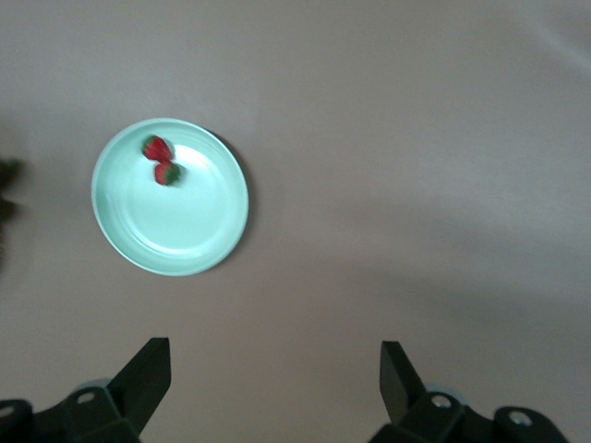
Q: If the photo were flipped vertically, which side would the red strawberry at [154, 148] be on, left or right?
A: left
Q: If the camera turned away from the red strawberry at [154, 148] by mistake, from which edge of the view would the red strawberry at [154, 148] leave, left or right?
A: left
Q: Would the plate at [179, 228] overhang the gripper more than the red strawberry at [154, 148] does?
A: yes
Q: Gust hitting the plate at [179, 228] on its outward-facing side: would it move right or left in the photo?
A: right
